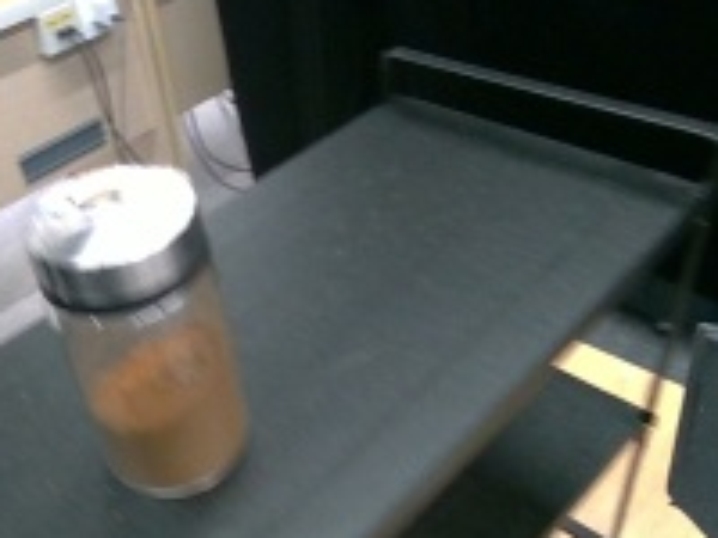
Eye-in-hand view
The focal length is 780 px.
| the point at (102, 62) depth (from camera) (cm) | 163 |
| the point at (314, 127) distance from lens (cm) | 165 |
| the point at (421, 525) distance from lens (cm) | 47 |
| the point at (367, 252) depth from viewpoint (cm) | 41 |
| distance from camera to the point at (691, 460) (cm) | 10 |
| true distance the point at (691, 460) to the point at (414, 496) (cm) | 20 |
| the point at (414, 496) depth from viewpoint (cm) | 29 |
